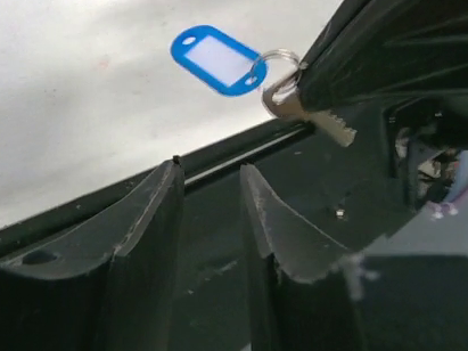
- In the camera image, which way should you not move to go from the blue tag at pixel x=205, y=51 toward the key at pixel x=288, y=108, right or left?
- Left
- To help a person at the camera spot the key at pixel x=288, y=108, should I tell them it's right or left of the blue tag at pixel x=205, y=51?
- Right
